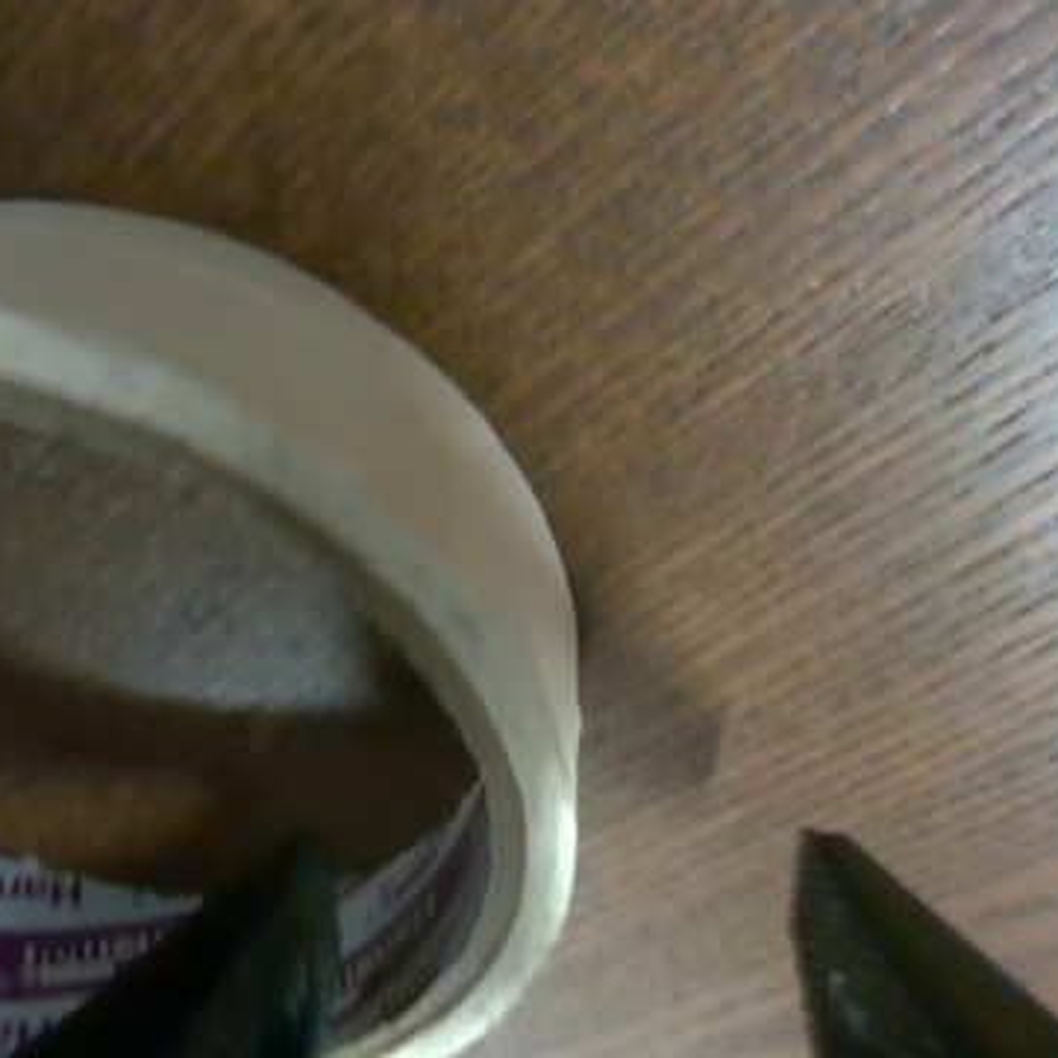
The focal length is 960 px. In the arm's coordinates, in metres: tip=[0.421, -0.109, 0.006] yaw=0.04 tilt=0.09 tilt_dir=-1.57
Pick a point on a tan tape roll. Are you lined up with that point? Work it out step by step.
Tan tape roll: pixel (104, 324)
Spot straight below the gripper: (568, 876)
Error right in the picture: about -0.029 m
Error up in the picture: about 0.058 m
Picture right, in the arm's axes = (cos(yaw), sin(yaw)) = (cos(0.04), sin(0.04)) = (0.999, 0.040)
Picture up, in the arm's axes = (-sin(yaw), cos(yaw)) = (-0.040, 0.999)
Move = error right * picture right + error up * picture up = -0.029 * (0.999, 0.040) + 0.058 * (-0.040, 0.999) = (-0.031, 0.057) m
Goal = tip + move = (0.421, -0.109) + (-0.031, 0.057) = (0.390, -0.052) m
Length of the move = sqrt((-0.031)^2 + 0.057^2) = 0.065 m
Lined up (within 0.02 m)? 0.065 >= 0.02, so no
